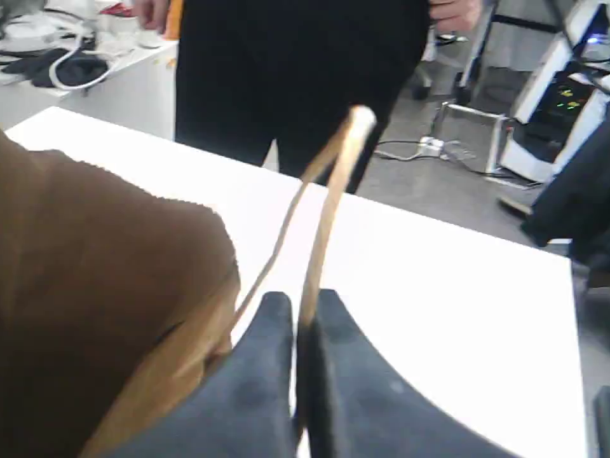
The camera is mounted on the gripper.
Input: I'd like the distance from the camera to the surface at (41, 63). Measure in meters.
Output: The depth is 1.238 meters.
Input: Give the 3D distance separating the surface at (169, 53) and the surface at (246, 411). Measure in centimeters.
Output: Approximately 151.6 centimeters.
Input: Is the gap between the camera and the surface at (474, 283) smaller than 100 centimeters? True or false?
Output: True.
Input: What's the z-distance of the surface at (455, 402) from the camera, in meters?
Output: I'd estimate 0.480 meters.
